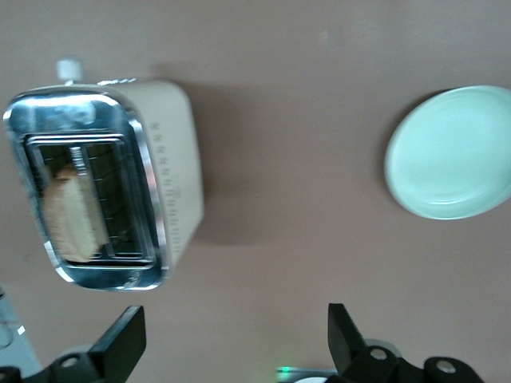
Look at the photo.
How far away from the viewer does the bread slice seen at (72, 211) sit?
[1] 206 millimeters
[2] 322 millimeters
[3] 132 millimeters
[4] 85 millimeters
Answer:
2
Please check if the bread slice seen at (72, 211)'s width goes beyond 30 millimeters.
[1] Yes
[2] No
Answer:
1
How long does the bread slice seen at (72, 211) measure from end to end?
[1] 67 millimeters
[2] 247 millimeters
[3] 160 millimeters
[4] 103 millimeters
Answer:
4
